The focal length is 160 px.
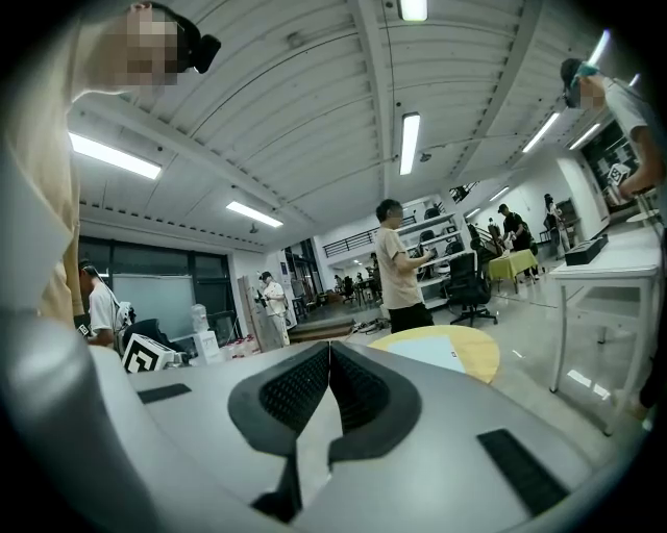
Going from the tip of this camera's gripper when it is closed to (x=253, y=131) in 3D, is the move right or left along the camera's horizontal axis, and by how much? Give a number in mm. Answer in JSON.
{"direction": "left", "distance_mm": 874}

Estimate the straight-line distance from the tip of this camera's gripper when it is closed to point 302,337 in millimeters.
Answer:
3853

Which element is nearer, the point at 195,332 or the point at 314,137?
the point at 314,137

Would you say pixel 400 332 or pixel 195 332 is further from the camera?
pixel 195 332

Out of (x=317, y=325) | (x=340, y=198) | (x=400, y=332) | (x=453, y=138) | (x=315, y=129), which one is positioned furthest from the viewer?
(x=317, y=325)

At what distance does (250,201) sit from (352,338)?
10.612 feet

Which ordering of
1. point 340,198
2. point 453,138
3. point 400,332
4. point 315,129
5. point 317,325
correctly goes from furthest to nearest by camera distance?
point 317,325 → point 340,198 → point 453,138 → point 315,129 → point 400,332

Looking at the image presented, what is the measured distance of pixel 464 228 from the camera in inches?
112.79

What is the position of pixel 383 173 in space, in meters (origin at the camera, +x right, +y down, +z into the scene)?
(0.950, -1.717, 2.634)

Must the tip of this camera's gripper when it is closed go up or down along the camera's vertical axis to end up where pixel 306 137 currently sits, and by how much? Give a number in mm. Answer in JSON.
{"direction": "up", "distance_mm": 1658}

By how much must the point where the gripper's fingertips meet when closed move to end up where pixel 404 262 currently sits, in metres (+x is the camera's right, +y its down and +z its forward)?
(0.531, -0.068, 0.970)

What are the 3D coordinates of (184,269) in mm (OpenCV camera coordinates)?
(-3231, 92, 2718)

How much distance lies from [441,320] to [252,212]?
3.67m

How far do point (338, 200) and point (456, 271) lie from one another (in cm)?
278.0

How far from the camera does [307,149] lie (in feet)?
6.10

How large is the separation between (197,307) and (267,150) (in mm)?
2770

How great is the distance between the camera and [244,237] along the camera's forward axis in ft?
12.88

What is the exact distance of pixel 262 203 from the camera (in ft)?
9.02

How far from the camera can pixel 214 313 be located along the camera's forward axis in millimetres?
3070

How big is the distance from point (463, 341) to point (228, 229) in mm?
4183

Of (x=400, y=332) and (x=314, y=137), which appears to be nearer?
(x=400, y=332)

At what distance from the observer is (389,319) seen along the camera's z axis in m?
3.12

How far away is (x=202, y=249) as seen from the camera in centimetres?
309.1

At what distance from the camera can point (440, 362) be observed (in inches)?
14.34

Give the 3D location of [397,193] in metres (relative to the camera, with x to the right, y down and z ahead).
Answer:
(1.673, -1.842, 3.664)

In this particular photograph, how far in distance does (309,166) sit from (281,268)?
141.43 inches

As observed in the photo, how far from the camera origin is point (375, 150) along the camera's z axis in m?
2.13
